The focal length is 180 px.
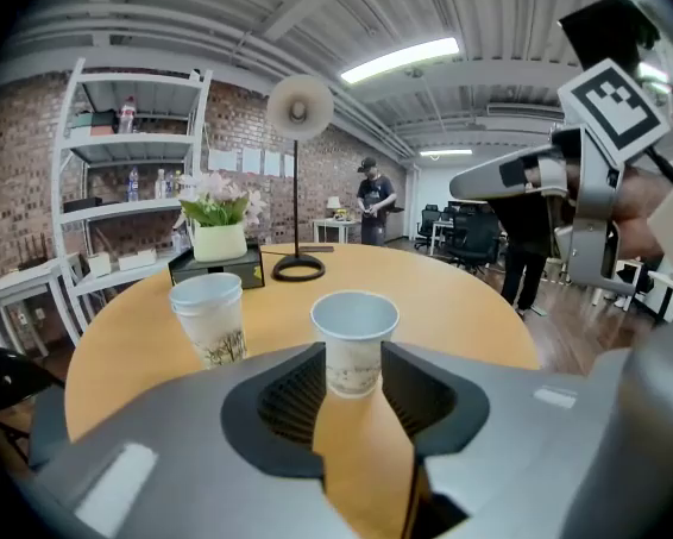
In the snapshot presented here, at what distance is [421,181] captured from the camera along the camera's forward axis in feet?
14.709

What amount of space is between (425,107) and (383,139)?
1.143m

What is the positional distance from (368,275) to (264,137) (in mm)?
2178

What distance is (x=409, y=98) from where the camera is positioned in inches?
82.16

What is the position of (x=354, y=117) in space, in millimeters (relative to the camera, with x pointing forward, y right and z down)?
(2365, 266, -2503)

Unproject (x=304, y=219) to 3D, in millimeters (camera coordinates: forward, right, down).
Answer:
(2476, -453, -705)

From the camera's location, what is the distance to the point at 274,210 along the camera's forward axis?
207.7cm

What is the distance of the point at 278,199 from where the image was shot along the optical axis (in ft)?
6.863

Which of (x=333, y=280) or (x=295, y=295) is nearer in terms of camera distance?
(x=295, y=295)

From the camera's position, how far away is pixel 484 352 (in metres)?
0.186

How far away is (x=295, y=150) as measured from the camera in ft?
1.527

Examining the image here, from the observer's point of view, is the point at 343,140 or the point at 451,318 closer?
the point at 451,318

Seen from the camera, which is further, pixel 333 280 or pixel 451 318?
pixel 333 280

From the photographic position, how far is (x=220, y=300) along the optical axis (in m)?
0.155

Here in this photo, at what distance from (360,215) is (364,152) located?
4.290ft

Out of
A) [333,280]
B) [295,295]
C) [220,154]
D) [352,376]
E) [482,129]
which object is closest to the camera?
[352,376]

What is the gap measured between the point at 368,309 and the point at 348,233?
325.9cm

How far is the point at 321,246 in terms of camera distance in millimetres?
792

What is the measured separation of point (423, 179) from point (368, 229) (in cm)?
370.3

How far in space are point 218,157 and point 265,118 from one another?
763 mm

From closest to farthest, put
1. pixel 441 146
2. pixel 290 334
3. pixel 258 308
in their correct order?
pixel 290 334
pixel 258 308
pixel 441 146

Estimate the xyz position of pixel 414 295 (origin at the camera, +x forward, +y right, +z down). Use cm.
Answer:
(36.0, 16.5, 5.8)

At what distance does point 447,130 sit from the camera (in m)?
2.506
